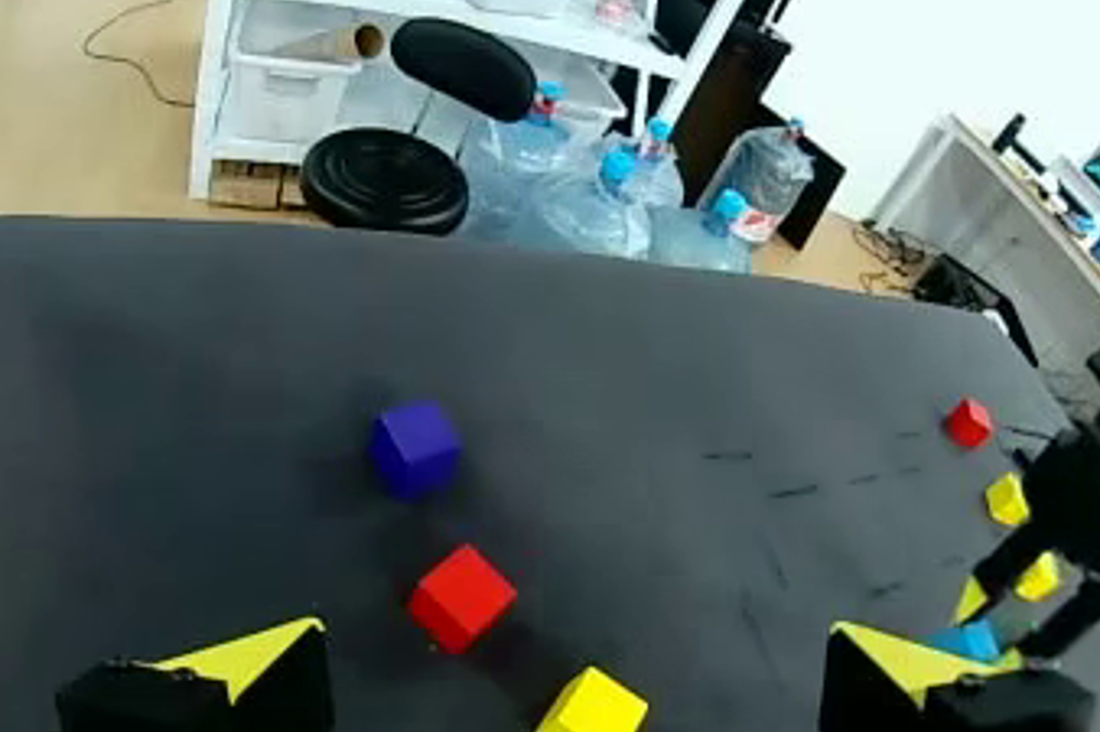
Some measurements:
Input: More than 5 cm wide: is that true of the end blue cube seen at (418, 447)? (yes/no)
Output: No
Input: Estimate the distance that separates the red cube seen at (460, 596) and the yellow cube seen at (590, 727). Give it in centimetres.
Output: 7.4 cm
